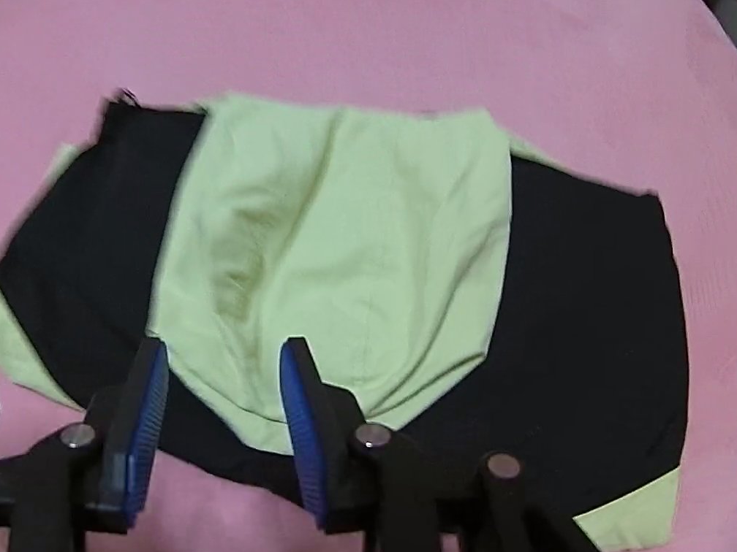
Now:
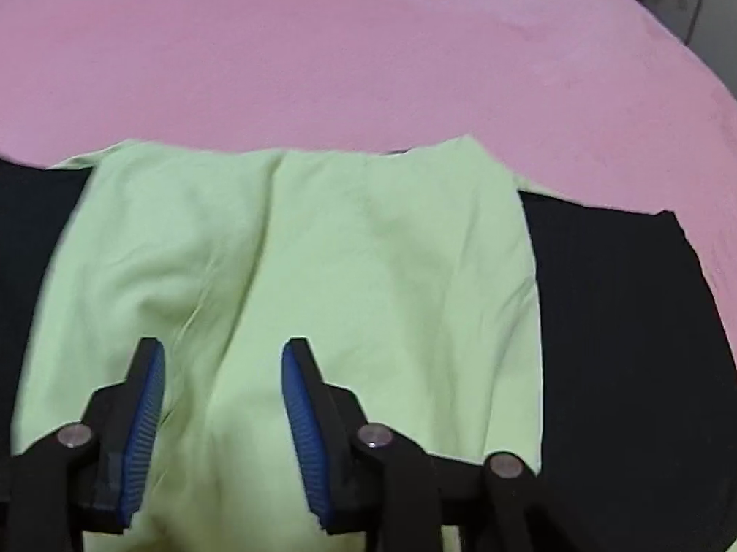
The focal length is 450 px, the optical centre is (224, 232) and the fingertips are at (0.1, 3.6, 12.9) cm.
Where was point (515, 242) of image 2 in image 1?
[496, 193]
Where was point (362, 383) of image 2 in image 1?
[372, 273]
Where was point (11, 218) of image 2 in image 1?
[149, 154]
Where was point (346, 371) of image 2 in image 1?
[363, 263]
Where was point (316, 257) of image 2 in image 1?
[356, 186]
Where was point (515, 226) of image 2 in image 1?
[500, 182]
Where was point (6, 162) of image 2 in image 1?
[144, 108]
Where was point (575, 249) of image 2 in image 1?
[553, 211]
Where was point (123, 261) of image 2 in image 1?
[226, 184]
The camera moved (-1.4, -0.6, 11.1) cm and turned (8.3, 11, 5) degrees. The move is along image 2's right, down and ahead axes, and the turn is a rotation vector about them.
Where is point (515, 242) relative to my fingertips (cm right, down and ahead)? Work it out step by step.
In image 1: (496, 193)
Lens distortion: significant, but it mostly cancels in the depth
Without the rotation = (496, 193) rotated by (-8.3, -11, -5) degrees = (387, 241)
Parallax in x = 387 − 515 = -128 px
Pixels from centre = 387 − 224 = 163 px
Depth = (focal length × move right − pixels from centre × move ahead) / parallax = (450 × (-1.4) − 163 × 11.1) / (-128) = (-630 − 1809.3) / (-128) = -2439.3 / (-128) = 19.1 cm
Right of the camera ≈ 14.6 cm
Down from the camera ≈ 0.5 cm
Offset = (right, down, depth) − fingertips = (14.6, 0.5, 19.1) − (0.1, 3.6, 12.9) = (14.5, -3.1, 6.2) cm
Between the fingers? no
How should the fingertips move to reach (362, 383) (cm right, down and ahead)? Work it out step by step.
In image 1: (372, 273)
Lens distortion: significant, but it mostly cancels in the depth
Without the rotation = (372, 273) rotated by (-8.3, -11, -5) degrees = (289, 328)
Parallax in x = 289 − 362 = -73 px
Pixels from centre = 289 − 224 = 65 px
Depth = (focal length × move right − pixels from centre × move ahead) / parallax = (450 × (-1.4) − 65 × 11.1) / (-73) = (-630 − 721.5) / (-73) = -1351.5 / (-73) = 18.5 cm
Right of the camera ≈ 6.1 cm
Down from the camera ≈ 6.7 cm
Offset = (right, down, depth) − fingertips = (6.1, 6.7, 18.5) − (0.1, 3.6, 12.9) = (6.0, 3.1, 5.6) cm
Between the fingers? no
